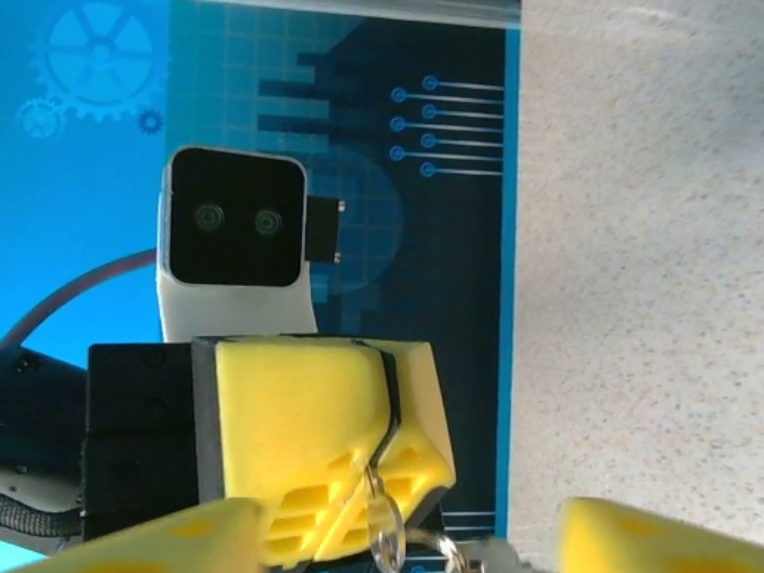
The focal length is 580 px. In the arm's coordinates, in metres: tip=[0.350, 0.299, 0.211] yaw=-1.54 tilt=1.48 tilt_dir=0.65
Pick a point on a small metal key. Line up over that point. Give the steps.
Small metal key: at (501, 564)
Where the gripper would land: right of the image
Error right in the image ≈ -0.018 m
Error up in the image ≈ -0.004 m
Image right, in the arm's axes = (cos(yaw), sin(yaw)) = (cos(-1.54), sin(-1.54)) = (0.031, -1.000)
Image up, in the arm's axes = (-sin(yaw), cos(yaw)) = (1.000, 0.031)
Move = error right × image right + error up × image up = -0.018 × (0.031, -1.000) + (-0.004) × (1.000, 0.031) = (-0.005, 0.018) m
Goal = tip + move = (0.350, 0.299) + (-0.005, 0.018) = (0.345, 0.317) m
Length of the move = √((-0.005)² + 0.018²) = 0.019 m
Lined up before moving (within 0.02 m)? 0.019 < 0.02, so yes
